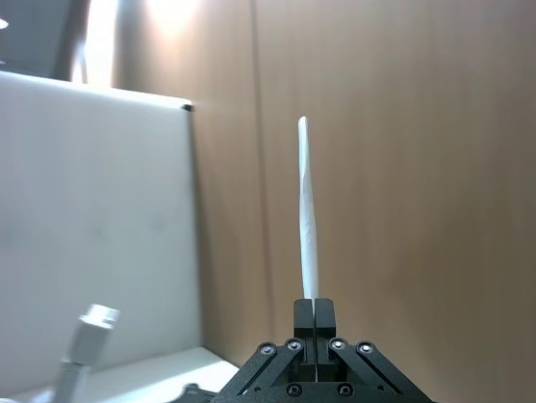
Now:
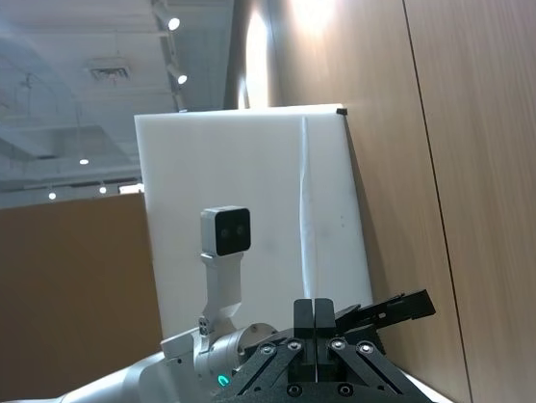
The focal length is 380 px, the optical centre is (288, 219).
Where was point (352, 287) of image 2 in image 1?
[180, 277]
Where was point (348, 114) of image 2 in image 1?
[194, 111]
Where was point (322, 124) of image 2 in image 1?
[168, 117]
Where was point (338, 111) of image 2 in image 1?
[184, 106]
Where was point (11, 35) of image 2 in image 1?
out of view
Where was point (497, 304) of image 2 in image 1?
[300, 295]
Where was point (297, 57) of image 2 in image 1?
[148, 41]
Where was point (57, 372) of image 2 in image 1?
out of view
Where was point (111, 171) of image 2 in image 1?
out of view
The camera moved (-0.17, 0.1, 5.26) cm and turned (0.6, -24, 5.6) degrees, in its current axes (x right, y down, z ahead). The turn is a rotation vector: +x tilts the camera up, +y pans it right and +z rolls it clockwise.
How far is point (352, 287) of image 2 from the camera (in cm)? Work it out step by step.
In image 1: (180, 277)
Lens distortion: small
Without the rotation = (180, 277) rotated by (-0.6, 24, -5.6) degrees = (348, 282)
Shift in y = 282 - 287 = -5 px, too small to triangulate
Estimated depth ≈ 98.4 cm
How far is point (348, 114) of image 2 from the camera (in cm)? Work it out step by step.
In image 1: (194, 111)
Lens distortion: small
Without the rotation = (194, 111) rotated by (-0.6, 24, -5.6) degrees = (346, 119)
Shift in y = 119 - 114 = 5 px, too small to triangulate
Estimated depth ≈ 99.0 cm
